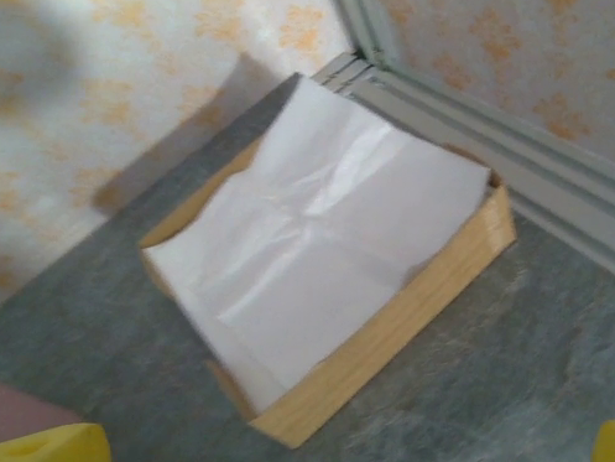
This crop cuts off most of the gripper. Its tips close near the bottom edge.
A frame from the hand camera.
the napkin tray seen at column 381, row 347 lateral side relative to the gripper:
Right
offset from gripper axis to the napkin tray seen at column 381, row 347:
2.1 centimeters to the right / 10.6 centimeters down
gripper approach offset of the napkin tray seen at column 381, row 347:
17.9 centimeters
